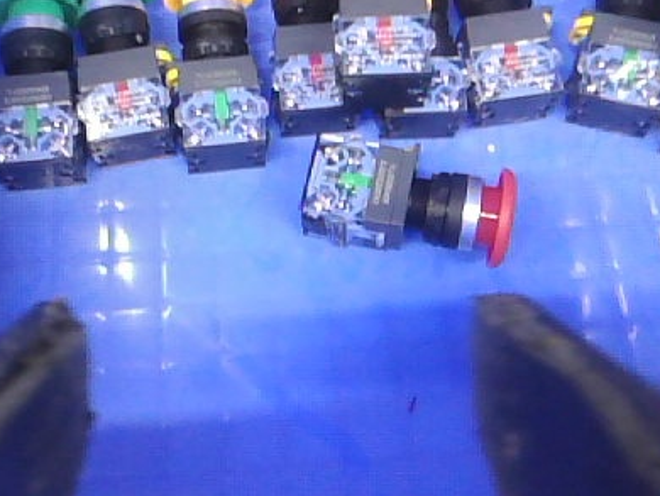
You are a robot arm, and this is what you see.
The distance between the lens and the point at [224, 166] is 33.7 cm.
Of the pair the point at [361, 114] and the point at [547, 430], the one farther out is the point at [361, 114].
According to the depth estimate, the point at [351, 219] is 31.3 cm from the camera.
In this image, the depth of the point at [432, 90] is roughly 32.9 cm.
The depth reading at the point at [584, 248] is 33.7 cm.
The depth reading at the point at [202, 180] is 34.0 cm.
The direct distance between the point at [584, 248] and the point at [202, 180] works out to 15.5 cm.
